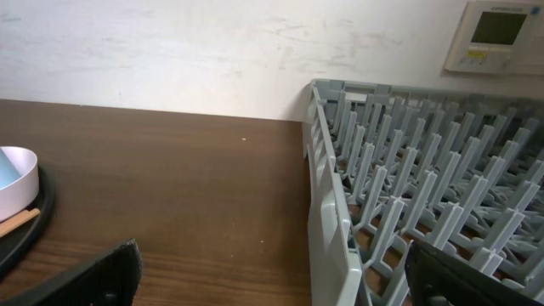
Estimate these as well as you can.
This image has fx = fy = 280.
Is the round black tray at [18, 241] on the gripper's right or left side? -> left
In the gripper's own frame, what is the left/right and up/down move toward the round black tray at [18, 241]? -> 267 mm left; 135 mm down
